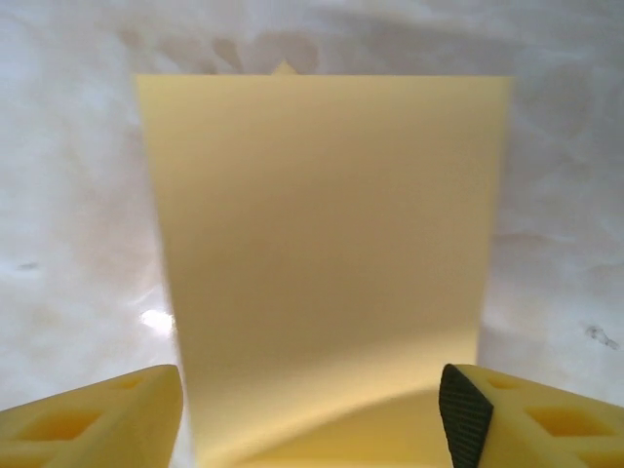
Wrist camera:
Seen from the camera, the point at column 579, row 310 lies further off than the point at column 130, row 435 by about 3.0 inches.
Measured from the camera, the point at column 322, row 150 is 5.6 inches away.
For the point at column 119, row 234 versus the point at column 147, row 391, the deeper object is the point at column 119, row 234.
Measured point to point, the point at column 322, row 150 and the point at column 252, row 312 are 2.7 inches apart.
